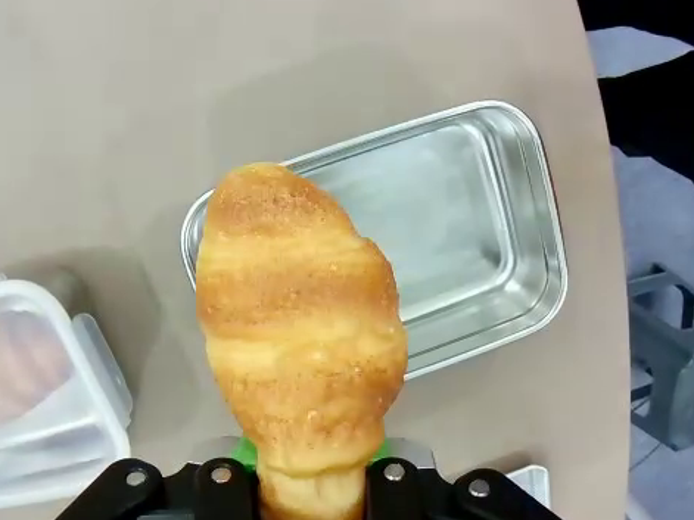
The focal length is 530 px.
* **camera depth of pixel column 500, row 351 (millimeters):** 344
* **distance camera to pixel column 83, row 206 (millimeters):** 285
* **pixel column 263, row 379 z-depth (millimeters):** 101
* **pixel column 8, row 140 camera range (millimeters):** 268
